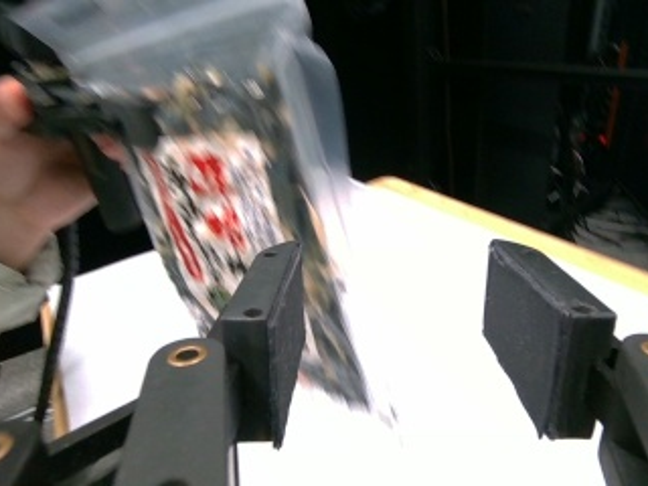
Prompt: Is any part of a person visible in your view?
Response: Yes, part of a person's hand is visible at the left edge.

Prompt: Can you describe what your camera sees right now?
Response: A blurry clear plastic pouch with dark contents and a white label with red markings is being held up over a white table with a light wooden edge. Part of a person's hand shows at the left, along with a dark device, and your two black gripper jaws are in the foreground. The background beyond the table is mostly dark.

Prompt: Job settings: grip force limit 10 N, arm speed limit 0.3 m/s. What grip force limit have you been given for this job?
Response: The grip force limit is 10 N.

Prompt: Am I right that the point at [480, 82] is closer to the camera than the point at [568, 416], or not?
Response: nope

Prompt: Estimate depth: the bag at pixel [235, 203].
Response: 8 inches

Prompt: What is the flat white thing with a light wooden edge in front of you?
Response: It is a table.

